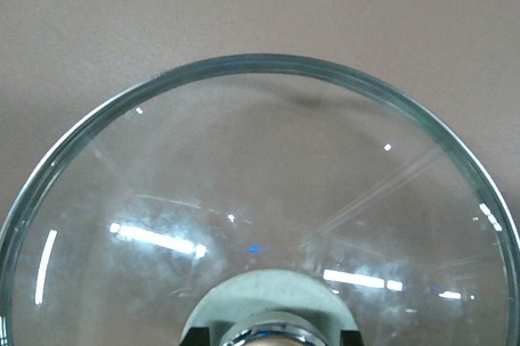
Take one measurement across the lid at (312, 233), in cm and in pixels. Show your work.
Real span ≈ 22.8 cm
Opposite edges: (2, 232), (517, 235)
Span in the image = sqrt((517 - 2)^2 + (235 - 232)^2) = 515 px
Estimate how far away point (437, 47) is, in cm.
25.3
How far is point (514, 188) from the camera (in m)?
0.260
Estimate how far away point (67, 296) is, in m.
0.249
